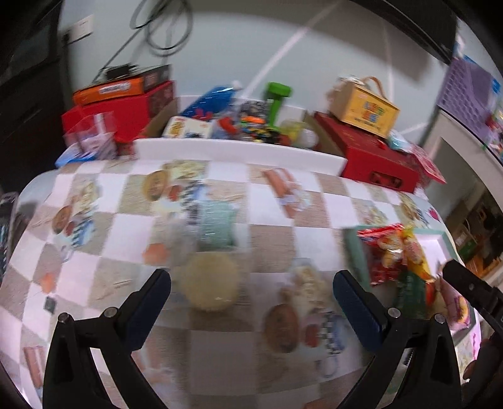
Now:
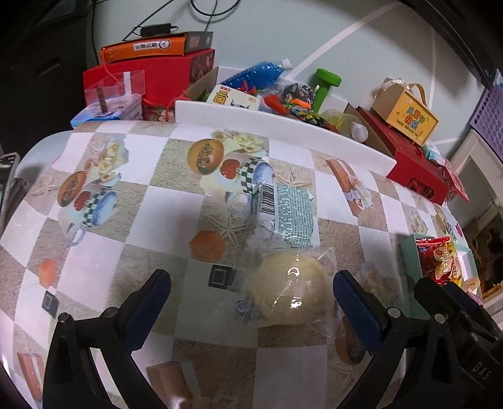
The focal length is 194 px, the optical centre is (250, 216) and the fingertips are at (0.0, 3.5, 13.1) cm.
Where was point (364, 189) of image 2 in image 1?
[303, 192]
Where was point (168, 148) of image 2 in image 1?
[129, 182]
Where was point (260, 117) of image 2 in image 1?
[202, 144]
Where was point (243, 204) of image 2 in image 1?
[182, 220]
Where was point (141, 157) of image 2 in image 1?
[110, 191]
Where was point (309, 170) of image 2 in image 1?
[243, 184]
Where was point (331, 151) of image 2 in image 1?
[272, 162]
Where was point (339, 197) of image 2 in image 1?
[272, 203]
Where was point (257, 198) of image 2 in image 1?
[188, 214]
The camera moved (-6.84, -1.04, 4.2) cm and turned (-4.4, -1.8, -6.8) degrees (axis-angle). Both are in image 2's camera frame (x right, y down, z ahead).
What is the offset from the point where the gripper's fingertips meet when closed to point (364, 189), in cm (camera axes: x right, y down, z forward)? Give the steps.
Match in image 1: (303, 192)
Lens distortion: too large to triangulate
Depth ≈ 24.2 cm
Right of the camera ≈ 16.5 cm
Down from the camera ≈ -3.9 cm
From the fingertips = (right, down, depth) - fingertips = (16.5, -3.9, 24.2) - (0.0, 3.5, 13.1) = (16.5, -7.4, 11.1) cm
Between the fingers? no
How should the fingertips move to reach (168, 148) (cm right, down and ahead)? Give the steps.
Match in image 1: (129, 182)
Lens distortion: too large to triangulate
Depth ≈ 19.7 cm
Right of the camera ≈ -9.3 cm
Down from the camera ≈ -7.8 cm
From the fingertips = (right, down, depth) - fingertips = (-9.3, -7.8, 19.7) - (0.0, 3.5, 13.1) = (-9.3, -11.3, 6.6) cm
Between the fingers? no
